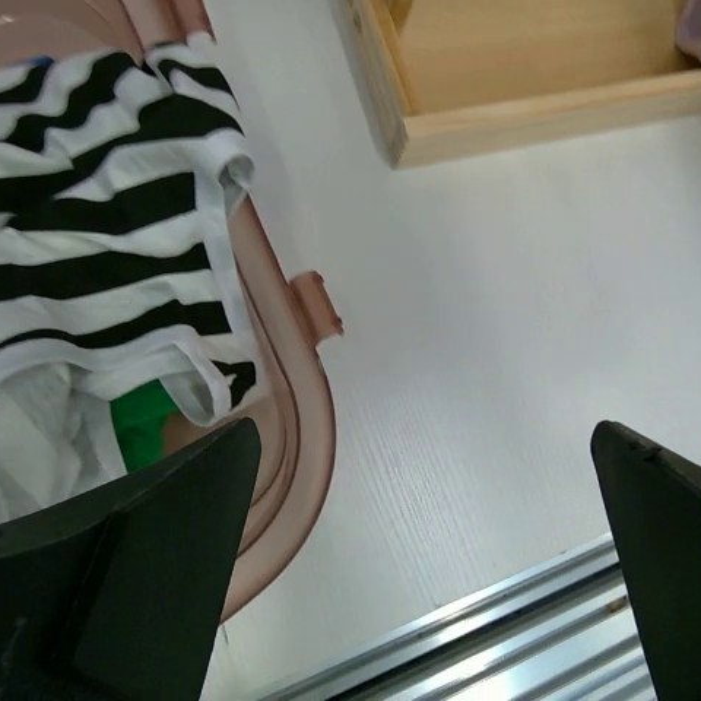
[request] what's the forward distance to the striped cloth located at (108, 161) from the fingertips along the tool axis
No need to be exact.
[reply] 6 inches
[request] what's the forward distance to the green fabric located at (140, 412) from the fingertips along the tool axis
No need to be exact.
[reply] 4 inches
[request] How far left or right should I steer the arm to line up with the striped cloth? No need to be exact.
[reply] left by 6 inches
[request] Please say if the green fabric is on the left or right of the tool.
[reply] left
